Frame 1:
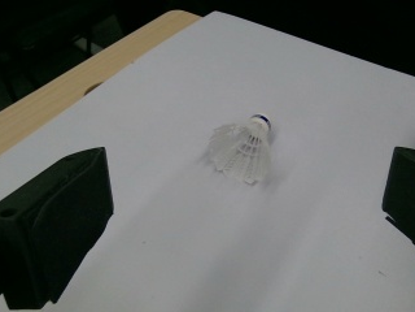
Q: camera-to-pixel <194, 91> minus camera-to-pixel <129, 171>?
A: 6.9 centimeters more distance.
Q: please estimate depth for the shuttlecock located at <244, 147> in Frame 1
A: The depth is 30.5 centimeters.
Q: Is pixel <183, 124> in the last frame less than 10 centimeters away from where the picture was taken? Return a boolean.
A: False
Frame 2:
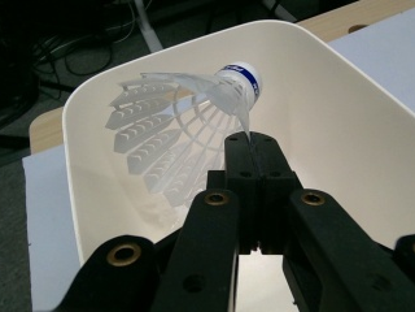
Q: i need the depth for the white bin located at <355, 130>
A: Looks like 19.2 centimeters.
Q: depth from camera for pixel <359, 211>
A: Estimated at 22.4 centimeters.
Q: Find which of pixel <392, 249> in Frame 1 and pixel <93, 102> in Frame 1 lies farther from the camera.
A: It would be pixel <93, 102> in Frame 1.
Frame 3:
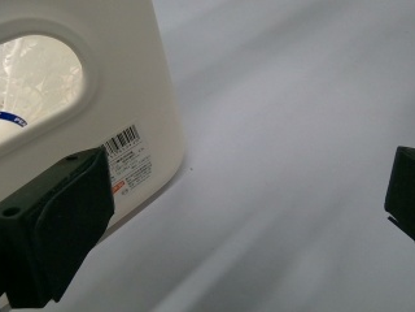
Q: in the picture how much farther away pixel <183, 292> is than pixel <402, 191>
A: Pixel <183, 292> is 5.8 centimeters farther back.
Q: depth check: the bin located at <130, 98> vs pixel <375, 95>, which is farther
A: Pixel <375, 95>, I'd say.
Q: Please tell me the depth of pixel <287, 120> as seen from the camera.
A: Looks like 20.2 centimeters.
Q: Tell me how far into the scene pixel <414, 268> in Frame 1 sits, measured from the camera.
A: About 21.9 centimeters.
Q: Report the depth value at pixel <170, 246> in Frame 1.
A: I'd estimate 24.6 centimeters.
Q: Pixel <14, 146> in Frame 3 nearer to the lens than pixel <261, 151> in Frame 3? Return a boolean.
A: True
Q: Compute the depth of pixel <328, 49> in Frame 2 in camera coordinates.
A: 18.5 centimeters from the camera.
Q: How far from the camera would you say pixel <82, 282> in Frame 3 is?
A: Its depth is about 14.8 centimeters.
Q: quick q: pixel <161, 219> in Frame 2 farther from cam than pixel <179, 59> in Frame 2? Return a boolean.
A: True
